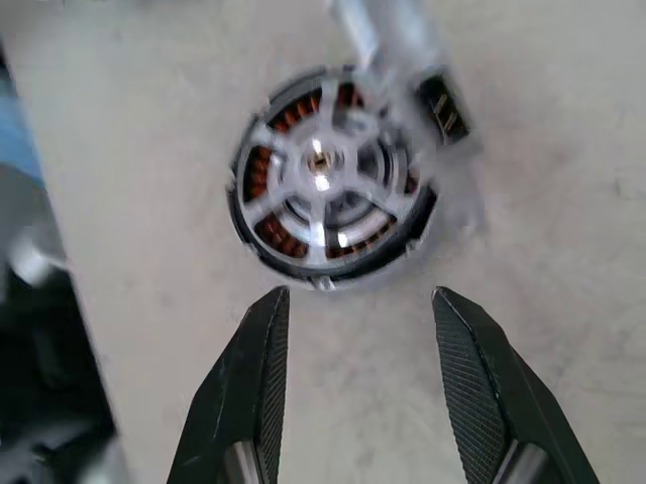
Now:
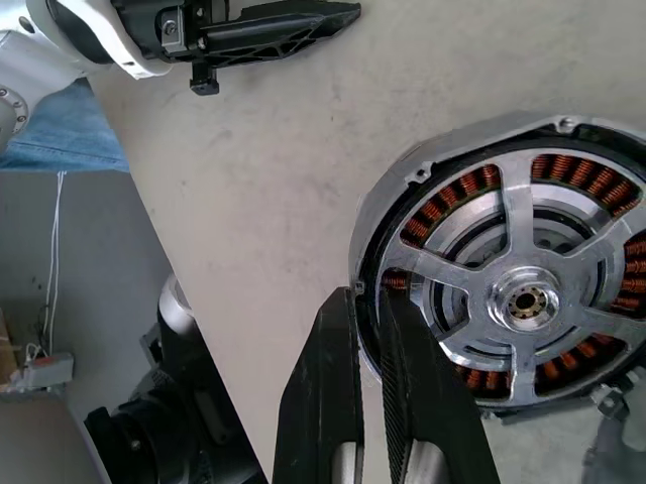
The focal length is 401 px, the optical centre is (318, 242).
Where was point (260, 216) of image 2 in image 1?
[149, 133]
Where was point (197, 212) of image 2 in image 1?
[92, 133]
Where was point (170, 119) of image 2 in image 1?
[84, 57]
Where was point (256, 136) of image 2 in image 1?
[158, 69]
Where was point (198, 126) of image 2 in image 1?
[109, 62]
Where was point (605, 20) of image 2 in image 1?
out of view
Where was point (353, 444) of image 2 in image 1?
on the gripper
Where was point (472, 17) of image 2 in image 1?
out of view
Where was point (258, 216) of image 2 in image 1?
[147, 133]
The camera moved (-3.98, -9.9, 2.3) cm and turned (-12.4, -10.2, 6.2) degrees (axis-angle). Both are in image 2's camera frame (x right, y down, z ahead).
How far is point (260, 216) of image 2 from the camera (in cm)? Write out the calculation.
Same point in image 1: (149, 133)
Lens distortion: small
Without the rotation = (149, 133) rotated by (12.4, 10.2, -6.2) degrees = (203, 59)
Disparity in y = 59 - 216 = -157 px
Pixels from centre = 59 - 242 = -183 px
Depth = (focal length * move down - pixels from centre * move ahead) / disparity = (401 * (-9.9) - (-183) * 2.3) / (-157) = (-3969.9 - (-420.9)) / (-157) = -3549 / (-157) = 22.6 cm
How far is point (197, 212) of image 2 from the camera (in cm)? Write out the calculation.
Same point in image 1: (92, 133)
Lens distortion: small
Without the rotation = (92, 133) rotated by (12.4, 10.2, -6.2) degrees = (151, 69)
Disparity in y = 69 - 212 = -143 px
Pixels from centre = 69 - 242 = -173 px
Depth = (focal length * move down - pixels from centre * move ahead) / disparity = (401 * (-9.9) - (-173) * 2.3) / (-143) = (-3969.9 - (-397.9)) / (-143) = -3572 / (-143) = 25.0 cm
